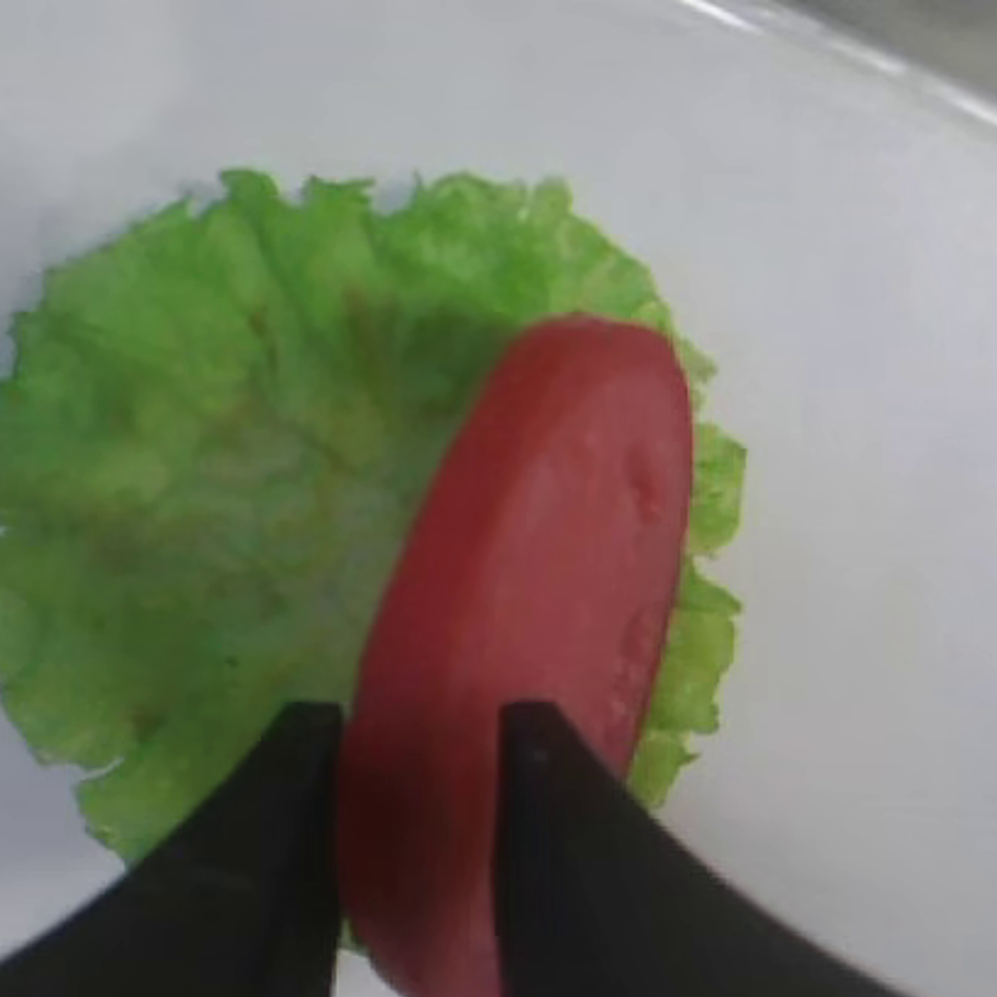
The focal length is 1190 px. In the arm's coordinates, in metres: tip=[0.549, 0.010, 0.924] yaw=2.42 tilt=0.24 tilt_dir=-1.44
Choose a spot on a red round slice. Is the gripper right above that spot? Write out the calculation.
Red round slice: at (537, 613)
Where the gripper would land: (421, 878)
Error right in the picture: about 0.010 m
Error up in the picture: about 0.023 m
Picture right, in the arm's axes = (cos(yaw), sin(yaw)) = (cos(2.42), sin(2.42)) = (-0.751, 0.661)
Picture up, in the arm's axes = (-sin(yaw), cos(yaw)) = (-0.661, -0.751)
Move = error right * picture right + error up * picture up = 0.010 * (-0.751, 0.661) + 0.023 * (-0.661, -0.751) = (-0.023, -0.011) m
New position = tip + move = (0.549, 0.010) + (-0.023, -0.011) = (0.526, -0.001) m
Distance to move = sqrt((-0.023)^2 + (-0.011)^2) = 0.025 m
Lined up (within 0.02 m)? 0.025 >= 0.02, so no
